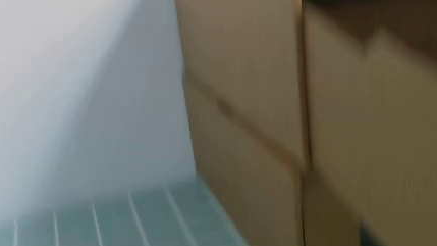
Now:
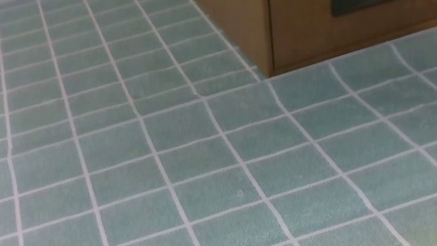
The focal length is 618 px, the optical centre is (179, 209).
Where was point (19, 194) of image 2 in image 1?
out of view
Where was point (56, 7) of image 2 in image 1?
[110, 219]
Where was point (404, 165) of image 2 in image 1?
out of view
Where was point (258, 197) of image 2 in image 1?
out of view
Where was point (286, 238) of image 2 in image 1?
out of view
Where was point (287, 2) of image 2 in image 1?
out of view
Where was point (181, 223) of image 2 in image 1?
out of view
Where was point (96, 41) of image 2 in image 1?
out of view
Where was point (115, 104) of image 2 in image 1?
out of view
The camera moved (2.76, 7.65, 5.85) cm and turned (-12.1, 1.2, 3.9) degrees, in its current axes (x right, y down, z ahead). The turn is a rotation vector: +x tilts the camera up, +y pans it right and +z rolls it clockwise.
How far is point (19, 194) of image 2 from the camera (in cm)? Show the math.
Match in image 1: out of view, so can't triangulate
Depth by eye ≈ 40.1 cm
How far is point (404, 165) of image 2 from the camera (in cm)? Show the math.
Match in image 1: out of view, so can't triangulate
Depth by eye ≈ 35.6 cm
